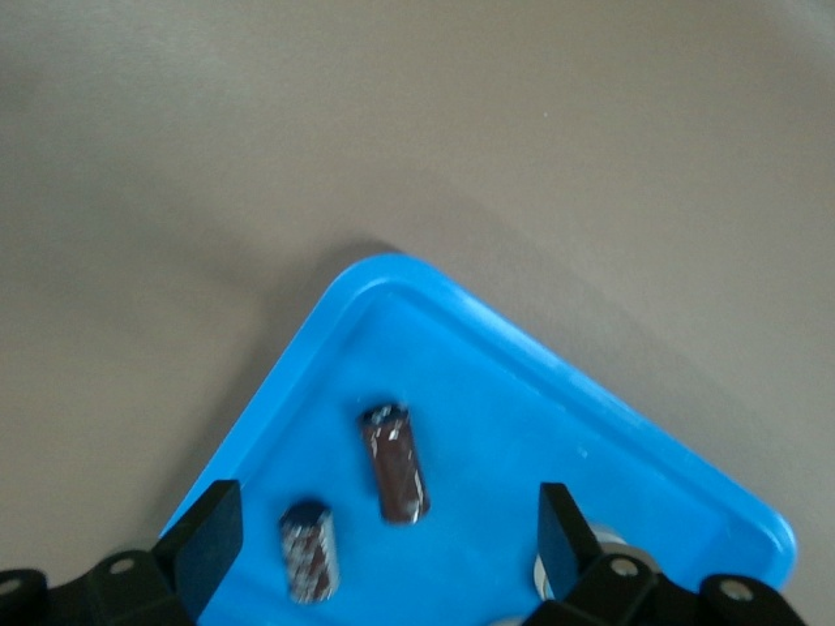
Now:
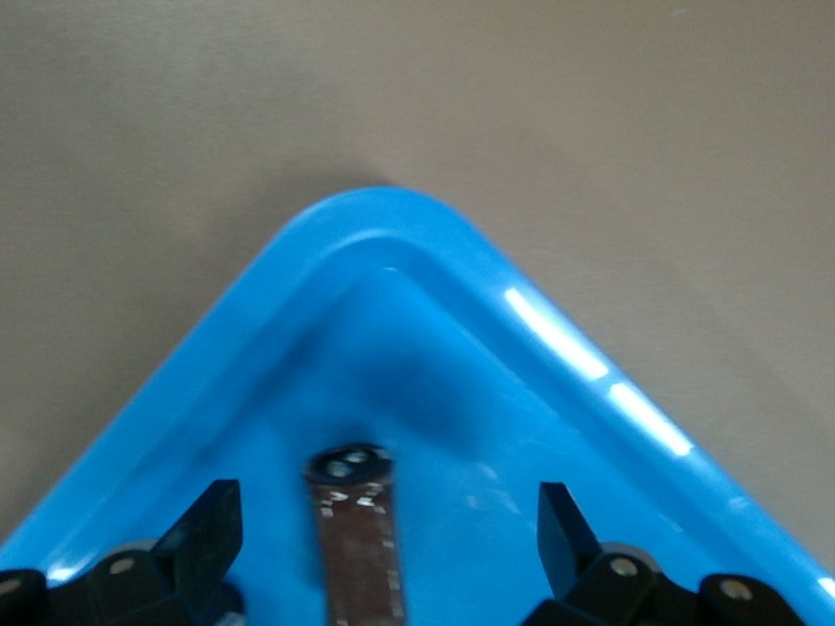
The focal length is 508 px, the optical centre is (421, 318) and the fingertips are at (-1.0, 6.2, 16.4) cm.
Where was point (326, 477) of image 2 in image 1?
[370, 424]
